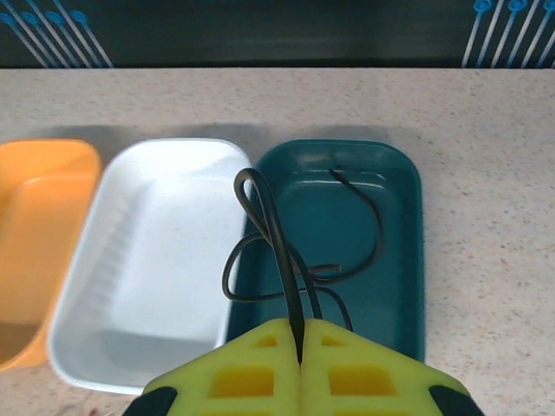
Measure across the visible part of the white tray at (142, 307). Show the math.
Real span ~ 24.5 cm
Opposite edges: (123, 392), (178, 139)
Span in pixels = sqrt((178 - 123)**2 + (392 - 139)**2) = 259 px
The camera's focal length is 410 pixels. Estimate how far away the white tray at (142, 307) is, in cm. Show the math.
Depth = focal length * real span / span in pixels = 410 * 24.5 / 259 = 38.8 cm
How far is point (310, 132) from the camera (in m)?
0.501
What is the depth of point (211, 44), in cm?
54.5
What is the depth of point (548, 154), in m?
0.450
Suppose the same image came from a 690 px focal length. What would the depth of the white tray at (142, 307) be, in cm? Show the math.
Depth = focal length * real span / span in pixels = 690 * 24.5 / 259 = 65.3 cm
